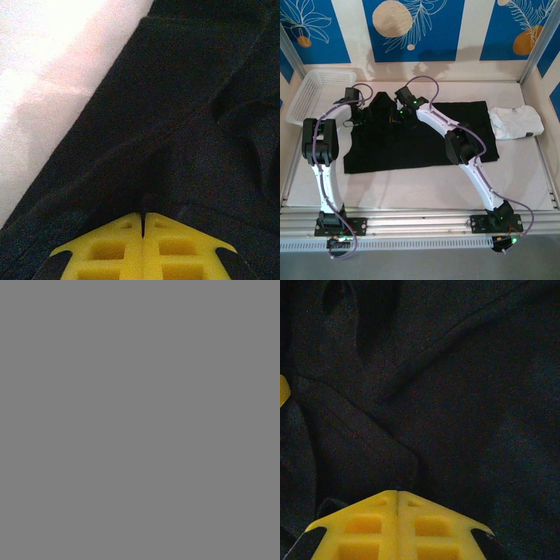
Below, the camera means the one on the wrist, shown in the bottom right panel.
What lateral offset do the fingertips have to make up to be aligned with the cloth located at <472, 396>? Right 3.2cm
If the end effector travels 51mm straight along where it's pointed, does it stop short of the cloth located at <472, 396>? Nope
